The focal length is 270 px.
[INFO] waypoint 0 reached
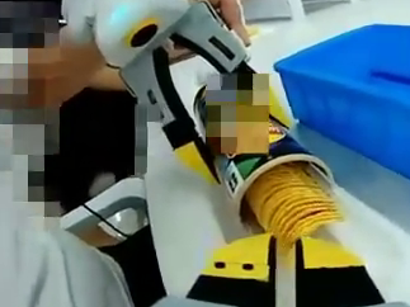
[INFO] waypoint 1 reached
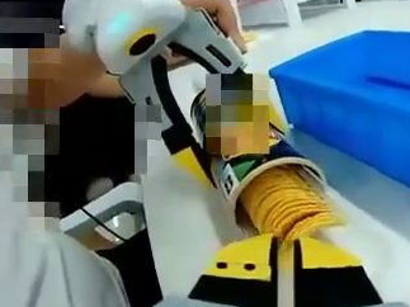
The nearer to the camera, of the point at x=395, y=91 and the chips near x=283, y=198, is the chips near x=283, y=198.
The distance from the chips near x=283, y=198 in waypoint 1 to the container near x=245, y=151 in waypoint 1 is 43 millimeters.
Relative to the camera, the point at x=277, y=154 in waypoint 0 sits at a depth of 153 millimeters.
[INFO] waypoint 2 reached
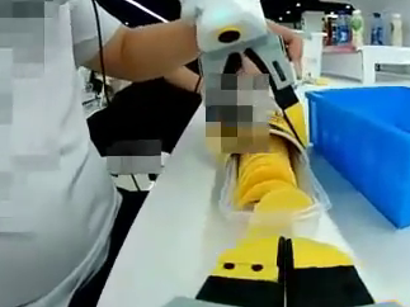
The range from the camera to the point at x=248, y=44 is 279 millimeters.
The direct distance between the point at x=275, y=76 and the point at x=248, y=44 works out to 48 millimeters.
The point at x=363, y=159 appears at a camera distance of 192 millimeters.
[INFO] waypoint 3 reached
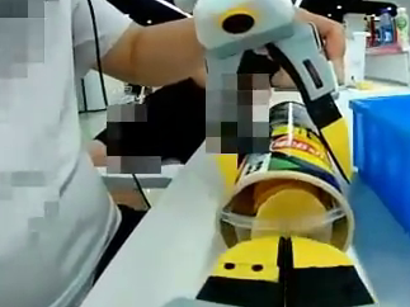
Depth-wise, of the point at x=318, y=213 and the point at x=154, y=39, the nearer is the point at x=318, y=213.
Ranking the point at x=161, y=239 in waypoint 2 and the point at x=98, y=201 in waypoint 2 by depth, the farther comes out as the point at x=98, y=201 in waypoint 2.
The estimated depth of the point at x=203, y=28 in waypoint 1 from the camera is 211 millimeters.
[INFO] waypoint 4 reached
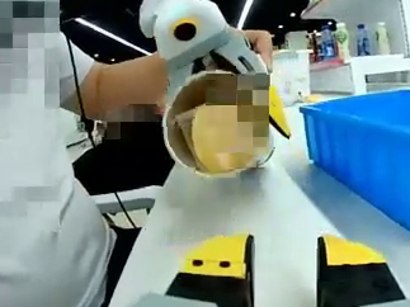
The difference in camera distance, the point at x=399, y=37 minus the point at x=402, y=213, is 769 millimeters.
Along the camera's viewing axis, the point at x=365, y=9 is 1069 millimeters out.
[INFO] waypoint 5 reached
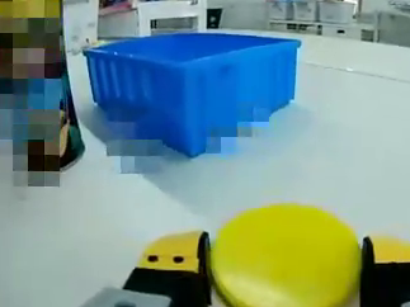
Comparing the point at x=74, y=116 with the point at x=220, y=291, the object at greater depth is the point at x=74, y=116.
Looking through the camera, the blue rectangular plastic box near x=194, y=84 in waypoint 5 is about 179 millimeters away.
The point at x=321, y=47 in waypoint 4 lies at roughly 1242 millimeters from the camera.
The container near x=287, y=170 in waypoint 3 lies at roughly 120 millimeters from the camera.
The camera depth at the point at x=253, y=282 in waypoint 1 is 75 millimeters.
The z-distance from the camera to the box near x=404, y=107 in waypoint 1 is 120 millimeters.
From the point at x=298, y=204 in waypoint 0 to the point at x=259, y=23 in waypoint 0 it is 1215 millimeters.
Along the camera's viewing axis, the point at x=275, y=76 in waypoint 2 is 282 millimeters out.
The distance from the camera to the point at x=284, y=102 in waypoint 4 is 1077 millimeters.
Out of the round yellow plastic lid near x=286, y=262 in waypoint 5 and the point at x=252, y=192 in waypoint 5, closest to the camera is the round yellow plastic lid near x=286, y=262 in waypoint 5.
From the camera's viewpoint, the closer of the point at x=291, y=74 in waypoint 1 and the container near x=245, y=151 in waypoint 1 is the container near x=245, y=151 in waypoint 1.
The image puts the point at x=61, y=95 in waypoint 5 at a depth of 190 millimeters.
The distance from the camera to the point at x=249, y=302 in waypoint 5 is 84 millimeters.
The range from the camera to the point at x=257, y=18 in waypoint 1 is 1178 millimeters.
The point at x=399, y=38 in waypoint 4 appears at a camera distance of 912 millimeters.
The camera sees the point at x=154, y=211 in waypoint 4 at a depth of 283 millimeters.
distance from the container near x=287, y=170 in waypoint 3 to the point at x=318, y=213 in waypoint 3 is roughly 27 millimeters
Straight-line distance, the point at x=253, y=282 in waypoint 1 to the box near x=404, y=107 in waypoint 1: 127 millimeters.
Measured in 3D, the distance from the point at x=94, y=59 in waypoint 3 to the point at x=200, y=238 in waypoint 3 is 349 millimeters.
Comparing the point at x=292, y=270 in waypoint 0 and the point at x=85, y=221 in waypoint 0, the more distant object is the point at x=85, y=221 in waypoint 0.
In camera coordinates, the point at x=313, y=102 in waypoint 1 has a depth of 221 millimeters.
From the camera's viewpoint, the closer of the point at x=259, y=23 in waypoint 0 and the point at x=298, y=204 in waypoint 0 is the point at x=298, y=204 in waypoint 0.
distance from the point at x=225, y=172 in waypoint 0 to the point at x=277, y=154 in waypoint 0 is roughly 41 millimeters
